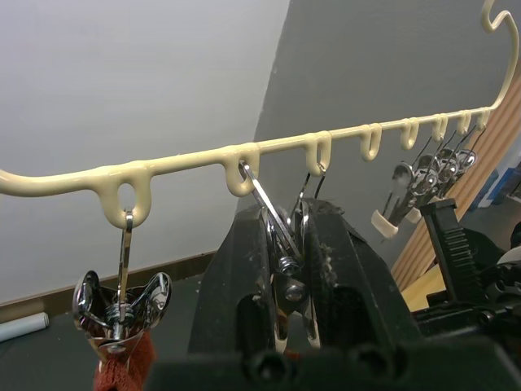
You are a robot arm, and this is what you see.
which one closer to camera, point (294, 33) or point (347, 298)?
Point (347, 298) is nearer.

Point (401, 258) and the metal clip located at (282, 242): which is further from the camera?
That would be point (401, 258).

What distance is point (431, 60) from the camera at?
63.1 centimeters or so.

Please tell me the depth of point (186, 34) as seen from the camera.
Its depth is about 74.3 centimeters.

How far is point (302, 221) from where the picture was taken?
8.8 centimeters.

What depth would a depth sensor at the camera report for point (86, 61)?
Point (86, 61) sits about 65.3 centimeters away.

